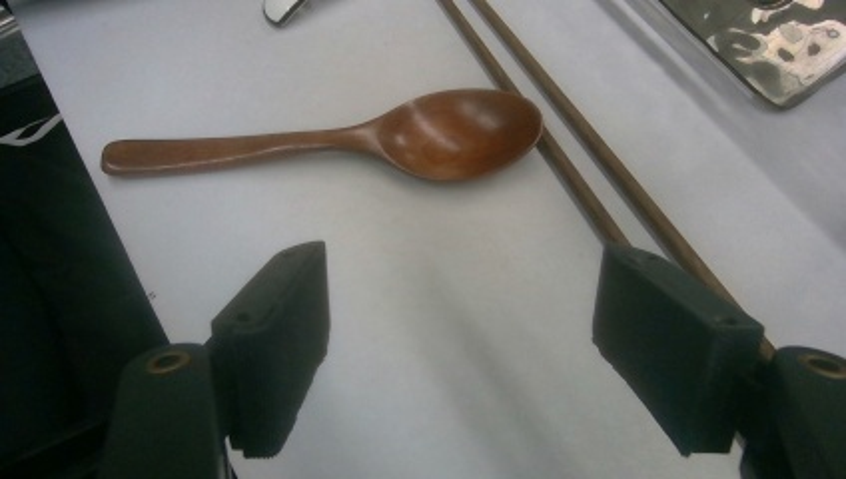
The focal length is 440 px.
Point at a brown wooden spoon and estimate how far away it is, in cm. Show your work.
Pixel: (453, 134)
Opposite edges: (102, 164), (541, 127)
Size in pixels = √((541 - 102)² + (164 - 127)²) = 441 px
Real size ≈ 18.2 cm
Distance = focal length × real size / size in pixels = 440 × 18.2 / 441 = 18.2 cm
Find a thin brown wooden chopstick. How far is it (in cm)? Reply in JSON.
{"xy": [603, 224], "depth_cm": 17.7}
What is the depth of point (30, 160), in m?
0.253
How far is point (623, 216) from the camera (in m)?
0.181
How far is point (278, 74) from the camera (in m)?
0.200
